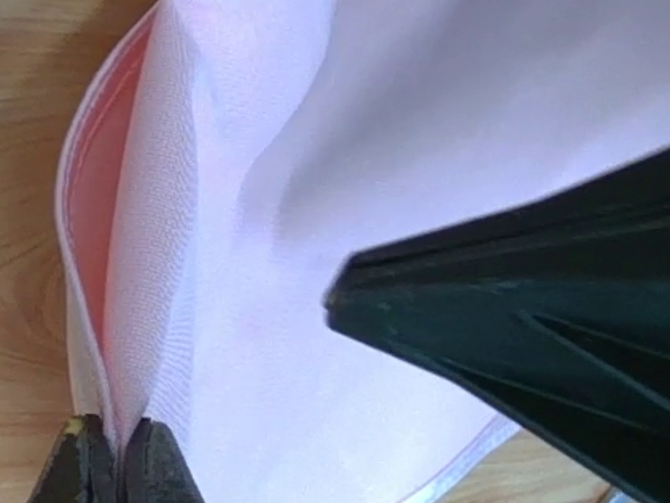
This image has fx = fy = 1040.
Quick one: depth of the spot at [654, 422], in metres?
0.213
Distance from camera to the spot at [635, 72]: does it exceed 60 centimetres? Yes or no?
No.
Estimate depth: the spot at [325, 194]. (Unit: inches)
9.6
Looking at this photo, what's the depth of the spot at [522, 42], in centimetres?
26.6
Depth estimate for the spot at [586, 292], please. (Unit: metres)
0.190
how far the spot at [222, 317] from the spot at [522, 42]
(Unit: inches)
3.9
